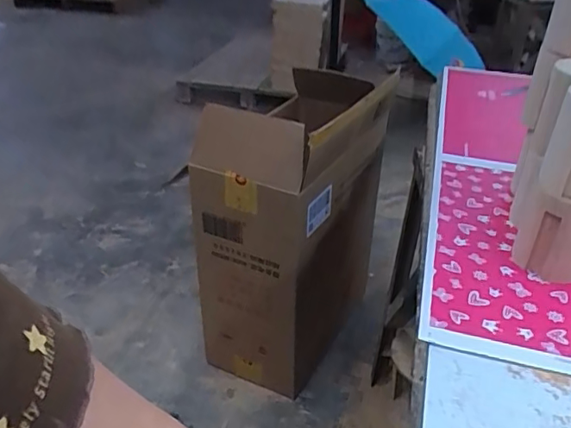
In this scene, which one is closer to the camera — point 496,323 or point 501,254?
point 496,323

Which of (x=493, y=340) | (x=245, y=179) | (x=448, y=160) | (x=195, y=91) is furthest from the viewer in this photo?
(x=195, y=91)

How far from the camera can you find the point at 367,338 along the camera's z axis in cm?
149.6

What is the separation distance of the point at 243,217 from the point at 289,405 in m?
0.51

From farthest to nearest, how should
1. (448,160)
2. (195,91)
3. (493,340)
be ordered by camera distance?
(195,91) > (448,160) > (493,340)

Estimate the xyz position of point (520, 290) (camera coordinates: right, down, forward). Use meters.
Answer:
(0.253, 0.082, 0.568)

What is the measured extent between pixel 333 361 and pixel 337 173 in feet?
1.75

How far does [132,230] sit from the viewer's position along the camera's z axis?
1886 millimetres

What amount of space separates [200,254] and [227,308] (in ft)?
0.48

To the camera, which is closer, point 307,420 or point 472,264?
point 472,264

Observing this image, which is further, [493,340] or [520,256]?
[520,256]

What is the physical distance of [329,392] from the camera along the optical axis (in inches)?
50.69

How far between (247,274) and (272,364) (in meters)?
0.24

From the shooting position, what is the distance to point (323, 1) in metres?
2.58

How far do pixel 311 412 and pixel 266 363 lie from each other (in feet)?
0.52

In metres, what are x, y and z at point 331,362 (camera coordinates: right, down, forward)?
(0.124, 0.399, 1.412)

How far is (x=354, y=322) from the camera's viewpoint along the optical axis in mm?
1558

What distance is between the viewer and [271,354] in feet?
3.99

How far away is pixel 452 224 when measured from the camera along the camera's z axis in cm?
67.5

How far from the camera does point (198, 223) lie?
44.67 inches

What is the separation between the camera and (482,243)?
642 mm

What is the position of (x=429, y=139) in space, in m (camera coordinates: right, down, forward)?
(0.270, -0.140, 0.986)

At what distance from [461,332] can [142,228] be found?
1544 millimetres
